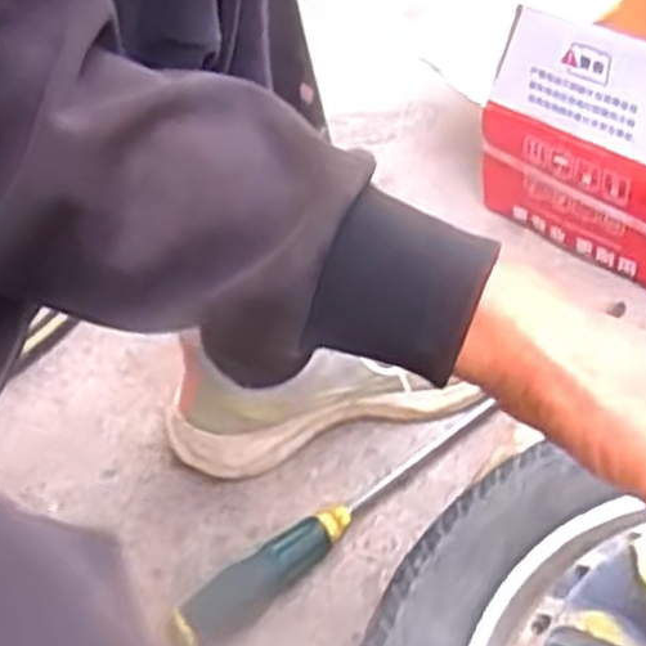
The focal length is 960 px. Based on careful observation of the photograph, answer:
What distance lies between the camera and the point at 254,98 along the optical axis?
354 mm

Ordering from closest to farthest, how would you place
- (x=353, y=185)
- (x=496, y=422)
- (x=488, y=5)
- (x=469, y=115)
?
(x=353, y=185) → (x=496, y=422) → (x=469, y=115) → (x=488, y=5)

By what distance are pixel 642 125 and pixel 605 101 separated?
3.5 cm

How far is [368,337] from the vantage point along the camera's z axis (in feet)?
1.163

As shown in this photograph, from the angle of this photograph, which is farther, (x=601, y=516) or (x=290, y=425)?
(x=290, y=425)

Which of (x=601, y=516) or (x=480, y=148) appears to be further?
(x=480, y=148)

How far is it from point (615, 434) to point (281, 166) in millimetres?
146

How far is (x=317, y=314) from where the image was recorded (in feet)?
1.171

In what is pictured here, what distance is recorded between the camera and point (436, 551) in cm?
49.5

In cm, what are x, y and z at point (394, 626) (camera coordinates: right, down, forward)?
(3.5, 14.2, 47.6)

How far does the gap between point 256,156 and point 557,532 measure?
26.9 cm

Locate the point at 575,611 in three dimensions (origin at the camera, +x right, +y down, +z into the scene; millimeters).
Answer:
(115, 129, 443)

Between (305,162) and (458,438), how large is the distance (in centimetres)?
43.4

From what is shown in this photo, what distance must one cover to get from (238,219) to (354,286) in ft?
0.154

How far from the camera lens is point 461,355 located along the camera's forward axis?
338 mm

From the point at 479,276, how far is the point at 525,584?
0.728ft

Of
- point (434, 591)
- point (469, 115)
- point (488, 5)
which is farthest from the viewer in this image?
point (488, 5)

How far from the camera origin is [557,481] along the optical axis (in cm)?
50.9

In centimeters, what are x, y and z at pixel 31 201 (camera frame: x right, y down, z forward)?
(-9.7, -4.2, 33.1)

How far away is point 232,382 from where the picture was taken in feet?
2.212

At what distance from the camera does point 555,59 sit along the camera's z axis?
725mm

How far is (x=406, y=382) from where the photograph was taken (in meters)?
0.709
